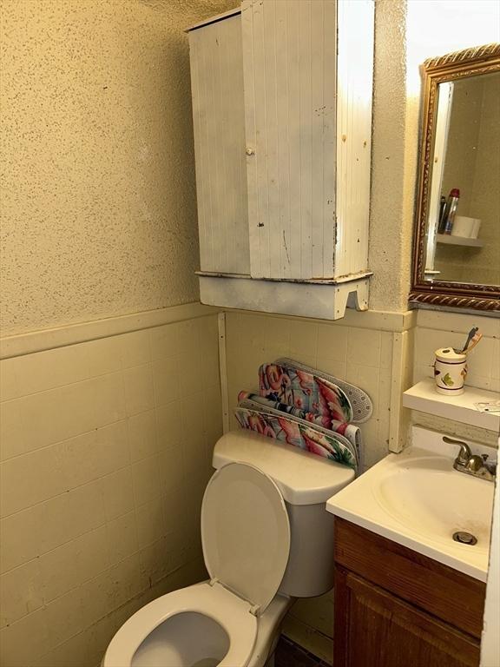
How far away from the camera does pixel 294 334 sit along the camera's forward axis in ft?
4.94

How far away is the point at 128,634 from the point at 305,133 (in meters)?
1.38

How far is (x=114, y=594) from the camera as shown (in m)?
1.50

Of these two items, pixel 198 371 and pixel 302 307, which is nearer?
pixel 302 307

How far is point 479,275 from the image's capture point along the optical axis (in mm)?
1171

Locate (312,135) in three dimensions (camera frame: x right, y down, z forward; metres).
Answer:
(0.15, -0.47, 1.11)

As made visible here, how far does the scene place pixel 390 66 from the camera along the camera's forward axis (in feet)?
3.78

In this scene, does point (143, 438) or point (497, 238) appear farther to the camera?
point (143, 438)

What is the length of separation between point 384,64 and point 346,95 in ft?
0.58

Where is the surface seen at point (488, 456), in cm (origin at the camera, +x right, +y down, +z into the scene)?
(62, 32, 122)

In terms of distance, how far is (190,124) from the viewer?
1494 millimetres

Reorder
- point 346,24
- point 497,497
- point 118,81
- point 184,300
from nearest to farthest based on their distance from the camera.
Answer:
point 497,497 → point 346,24 → point 118,81 → point 184,300

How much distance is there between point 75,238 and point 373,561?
1115 millimetres

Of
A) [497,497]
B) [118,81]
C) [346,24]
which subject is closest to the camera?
[497,497]

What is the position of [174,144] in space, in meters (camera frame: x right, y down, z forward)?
(-0.24, -0.59, 1.46)

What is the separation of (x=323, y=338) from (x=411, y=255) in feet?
1.16

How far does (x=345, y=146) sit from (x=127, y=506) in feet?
4.08

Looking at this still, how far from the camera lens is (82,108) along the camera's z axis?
123 centimetres

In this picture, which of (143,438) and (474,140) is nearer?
(474,140)

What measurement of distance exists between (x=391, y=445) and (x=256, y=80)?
104cm

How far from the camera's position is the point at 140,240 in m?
1.43

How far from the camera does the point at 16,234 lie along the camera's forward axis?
1.16 m

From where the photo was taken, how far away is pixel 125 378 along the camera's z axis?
4.73 ft
